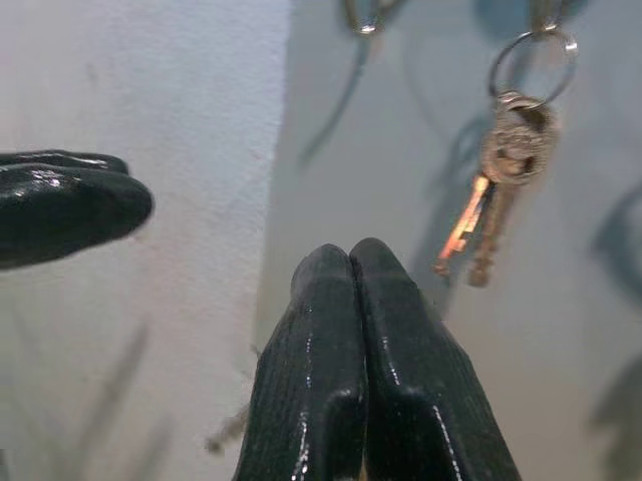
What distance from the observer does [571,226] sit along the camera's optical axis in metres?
0.108

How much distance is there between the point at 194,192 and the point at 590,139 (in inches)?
7.89

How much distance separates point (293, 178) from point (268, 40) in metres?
0.063

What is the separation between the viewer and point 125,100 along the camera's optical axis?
28.7 centimetres

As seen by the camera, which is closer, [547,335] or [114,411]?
[547,335]

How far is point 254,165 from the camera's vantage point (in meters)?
0.201

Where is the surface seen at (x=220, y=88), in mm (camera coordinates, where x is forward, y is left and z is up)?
(211, 52, 74)

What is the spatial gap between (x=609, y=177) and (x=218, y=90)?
0.178 meters

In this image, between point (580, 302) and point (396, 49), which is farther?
point (396, 49)

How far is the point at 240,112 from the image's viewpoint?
0.203 m

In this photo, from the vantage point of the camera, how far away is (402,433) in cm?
5.8

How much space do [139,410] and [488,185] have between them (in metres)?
0.356

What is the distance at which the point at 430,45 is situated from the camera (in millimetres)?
129

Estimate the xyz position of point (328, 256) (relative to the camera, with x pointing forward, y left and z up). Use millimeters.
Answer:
(87, -1, -5)

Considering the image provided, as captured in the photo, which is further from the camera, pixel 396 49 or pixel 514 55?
pixel 396 49

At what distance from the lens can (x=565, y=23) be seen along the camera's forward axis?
0.102 metres

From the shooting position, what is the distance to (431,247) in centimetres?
13.6
